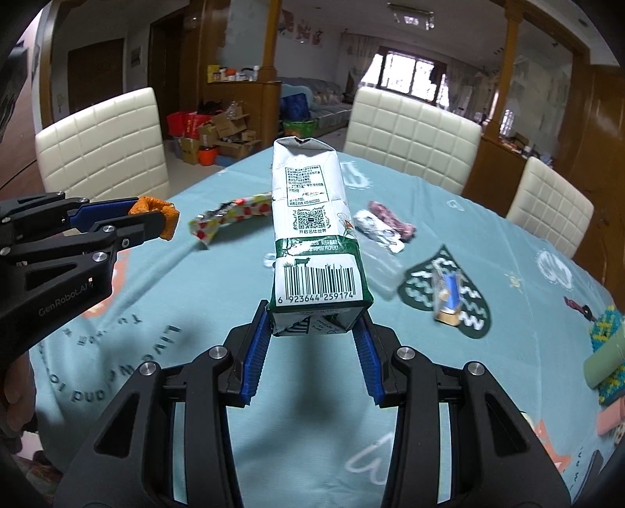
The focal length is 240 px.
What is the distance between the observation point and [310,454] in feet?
0.446

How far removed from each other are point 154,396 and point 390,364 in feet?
0.253

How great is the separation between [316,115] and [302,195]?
3397 millimetres

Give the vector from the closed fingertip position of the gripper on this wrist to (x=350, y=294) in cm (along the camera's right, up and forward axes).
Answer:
(1.2, 2.1, -4.4)

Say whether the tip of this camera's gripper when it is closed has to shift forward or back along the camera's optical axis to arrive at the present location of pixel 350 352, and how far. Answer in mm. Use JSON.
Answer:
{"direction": "forward", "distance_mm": 82}

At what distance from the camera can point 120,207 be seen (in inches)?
4.86

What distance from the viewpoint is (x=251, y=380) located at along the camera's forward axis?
0.230ft

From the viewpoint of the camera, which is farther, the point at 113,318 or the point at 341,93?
the point at 341,93

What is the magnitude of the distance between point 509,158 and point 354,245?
2090mm

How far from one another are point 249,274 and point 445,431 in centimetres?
26.6

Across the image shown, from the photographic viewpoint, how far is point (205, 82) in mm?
1990

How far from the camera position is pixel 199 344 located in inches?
7.64

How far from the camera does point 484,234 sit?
0.412 meters

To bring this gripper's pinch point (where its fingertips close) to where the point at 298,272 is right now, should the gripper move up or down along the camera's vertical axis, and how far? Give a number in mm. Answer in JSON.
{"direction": "up", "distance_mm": 29}

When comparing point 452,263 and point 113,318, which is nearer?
point 113,318

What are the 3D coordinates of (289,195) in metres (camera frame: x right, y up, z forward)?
(-0.011, 0.026, 0.110)

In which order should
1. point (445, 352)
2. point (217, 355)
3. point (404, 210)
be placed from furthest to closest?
point (404, 210) → point (445, 352) → point (217, 355)

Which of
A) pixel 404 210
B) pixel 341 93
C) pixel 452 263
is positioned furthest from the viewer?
pixel 341 93

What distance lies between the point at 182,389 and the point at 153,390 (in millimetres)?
11

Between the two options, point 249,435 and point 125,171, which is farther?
point 125,171

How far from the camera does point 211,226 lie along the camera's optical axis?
0.289 meters

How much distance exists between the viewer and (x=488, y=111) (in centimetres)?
283.7

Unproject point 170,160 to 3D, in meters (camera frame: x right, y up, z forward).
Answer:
(-1.662, 1.056, 2.323)

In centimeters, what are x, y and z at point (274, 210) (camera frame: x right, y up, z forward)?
(-1.7, 1.8, 10.5)

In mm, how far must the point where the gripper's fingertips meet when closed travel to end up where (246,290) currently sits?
141

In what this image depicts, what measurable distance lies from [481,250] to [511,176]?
68.18 inches

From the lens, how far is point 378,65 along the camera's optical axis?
432.8cm
